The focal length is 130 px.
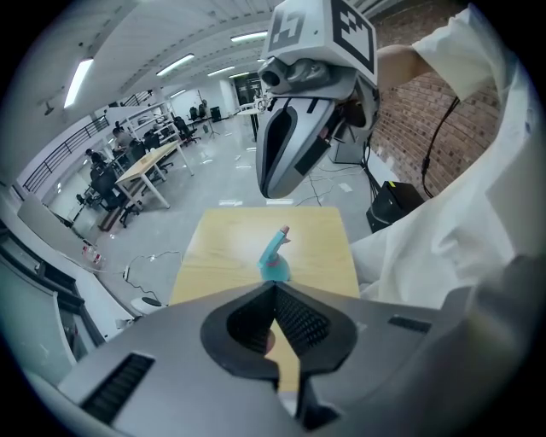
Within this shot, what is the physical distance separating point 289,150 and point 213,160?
3065 millimetres

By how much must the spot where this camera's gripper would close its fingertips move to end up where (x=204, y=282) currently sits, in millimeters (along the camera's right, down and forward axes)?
(-236, 158, 269)

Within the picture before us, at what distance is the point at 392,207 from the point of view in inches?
36.42

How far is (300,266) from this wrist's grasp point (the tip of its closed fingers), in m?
0.311

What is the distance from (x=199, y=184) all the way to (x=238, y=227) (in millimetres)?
2056

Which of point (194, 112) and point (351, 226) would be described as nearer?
point (351, 226)

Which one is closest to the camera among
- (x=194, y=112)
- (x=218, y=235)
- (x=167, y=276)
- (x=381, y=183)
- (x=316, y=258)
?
(x=316, y=258)

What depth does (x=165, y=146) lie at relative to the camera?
1.717 metres

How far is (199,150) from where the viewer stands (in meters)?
3.146

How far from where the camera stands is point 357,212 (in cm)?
140.9

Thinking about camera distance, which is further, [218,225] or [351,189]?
[351,189]

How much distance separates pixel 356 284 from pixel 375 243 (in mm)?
148

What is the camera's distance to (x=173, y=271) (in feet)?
3.863

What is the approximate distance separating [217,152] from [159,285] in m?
2.995

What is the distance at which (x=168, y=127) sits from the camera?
3304 millimetres

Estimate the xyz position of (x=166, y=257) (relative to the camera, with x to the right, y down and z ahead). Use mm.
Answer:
(-1287, 466, 1287)

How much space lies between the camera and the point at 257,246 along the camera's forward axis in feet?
1.483

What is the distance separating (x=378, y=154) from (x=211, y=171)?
289.5cm

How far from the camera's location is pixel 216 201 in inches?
69.11

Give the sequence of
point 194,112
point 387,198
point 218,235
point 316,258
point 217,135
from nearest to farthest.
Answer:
point 316,258
point 218,235
point 387,198
point 217,135
point 194,112

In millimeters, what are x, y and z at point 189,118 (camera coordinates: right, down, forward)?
(-4057, -4996, 4738)

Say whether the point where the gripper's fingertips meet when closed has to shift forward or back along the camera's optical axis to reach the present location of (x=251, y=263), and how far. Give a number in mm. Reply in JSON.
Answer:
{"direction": "forward", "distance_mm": 304}

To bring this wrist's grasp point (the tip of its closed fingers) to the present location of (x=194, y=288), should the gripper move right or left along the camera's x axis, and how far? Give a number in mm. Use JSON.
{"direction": "left", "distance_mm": 270}

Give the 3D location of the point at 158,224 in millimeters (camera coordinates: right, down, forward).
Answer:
(-1782, 74, 1634)

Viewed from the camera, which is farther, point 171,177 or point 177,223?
point 171,177

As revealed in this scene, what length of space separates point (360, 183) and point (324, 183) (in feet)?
1.896

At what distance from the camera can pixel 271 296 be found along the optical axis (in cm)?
10.2
